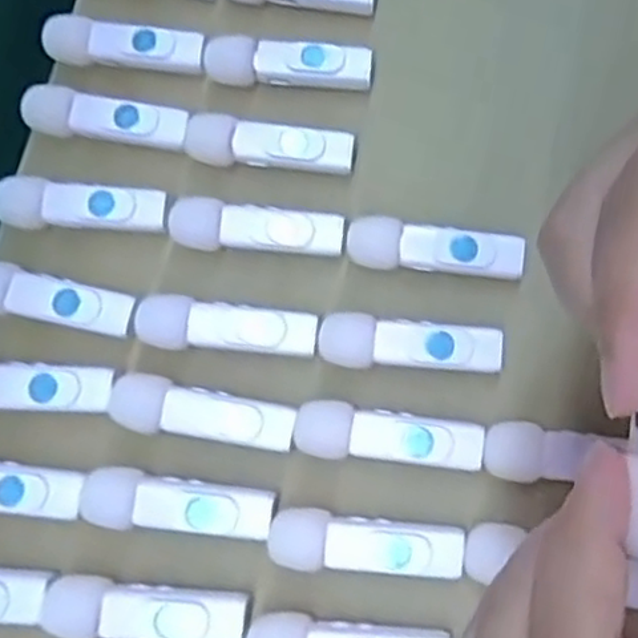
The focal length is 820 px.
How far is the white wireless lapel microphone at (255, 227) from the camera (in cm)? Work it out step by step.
Edge pixels: (166, 222), (344, 239)
True span across the line of sight ~ 6.7 cm
Apparent span = sqrt((344 - 166)**2 + (239 - 222)**2) = 179 px
Depth = focal length * true span / apparent span = 820 * 6.7 / 179 = 30.7 cm
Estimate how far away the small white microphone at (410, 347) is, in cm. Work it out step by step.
Edge pixels: (317, 336), (502, 357)
True span across the line of sight ~ 6.6 cm
Apparent span = sqrt((502 - 317)**2 + (357 - 336)**2) = 186 px
Depth = focal length * true span / apparent span = 820 * 6.6 / 186 = 29.1 cm
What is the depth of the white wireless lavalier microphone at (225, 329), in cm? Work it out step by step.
Edge pixels: (133, 319), (317, 332)
True span across the line of sight ~ 6.7 cm
Apparent span = sqrt((317 - 133)**2 + (332 - 319)**2) = 184 px
Depth = focal length * true span / apparent span = 820 * 6.7 / 184 = 29.9 cm
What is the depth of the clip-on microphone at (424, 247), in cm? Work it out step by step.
Edge pixels: (346, 238), (524, 264)
True span across the line of sight ~ 6.7 cm
Apparent span = sqrt((524 - 346)**2 + (264 - 238)**2) = 180 px
Depth = focal length * true span / apparent span = 820 * 6.7 / 180 = 30.5 cm
